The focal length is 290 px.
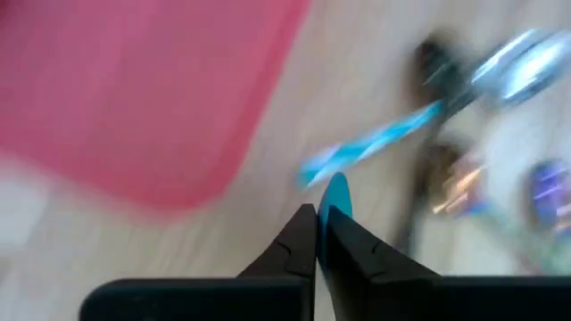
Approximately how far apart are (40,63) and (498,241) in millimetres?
245

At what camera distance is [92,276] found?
0.12 meters

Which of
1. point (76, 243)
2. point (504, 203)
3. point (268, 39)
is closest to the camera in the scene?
point (76, 243)

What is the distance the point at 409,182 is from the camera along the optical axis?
15.6 cm

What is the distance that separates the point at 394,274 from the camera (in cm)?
5.8

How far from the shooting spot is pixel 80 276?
0.12 metres

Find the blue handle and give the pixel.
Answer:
(336, 189)

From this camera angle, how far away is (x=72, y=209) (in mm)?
117

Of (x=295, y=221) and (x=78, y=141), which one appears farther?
(x=78, y=141)

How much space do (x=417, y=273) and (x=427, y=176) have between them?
0.12 m

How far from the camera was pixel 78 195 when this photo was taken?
0.12 metres

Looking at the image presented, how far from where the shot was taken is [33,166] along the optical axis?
0.379 feet

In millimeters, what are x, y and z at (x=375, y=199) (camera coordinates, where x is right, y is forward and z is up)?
(45, 150, -19)

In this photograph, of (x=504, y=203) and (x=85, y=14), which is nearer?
(x=85, y=14)

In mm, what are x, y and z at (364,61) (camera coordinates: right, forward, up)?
(42, 158, 56)

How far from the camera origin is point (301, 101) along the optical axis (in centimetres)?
14.6

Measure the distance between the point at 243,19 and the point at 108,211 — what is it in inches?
4.27

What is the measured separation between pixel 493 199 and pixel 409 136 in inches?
2.56
